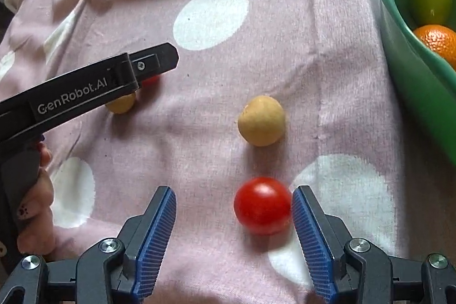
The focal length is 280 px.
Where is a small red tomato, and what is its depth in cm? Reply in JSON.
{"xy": [262, 202], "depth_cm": 12.7}
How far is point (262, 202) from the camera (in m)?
0.127
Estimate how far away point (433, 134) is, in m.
0.107
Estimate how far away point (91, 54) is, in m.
0.261
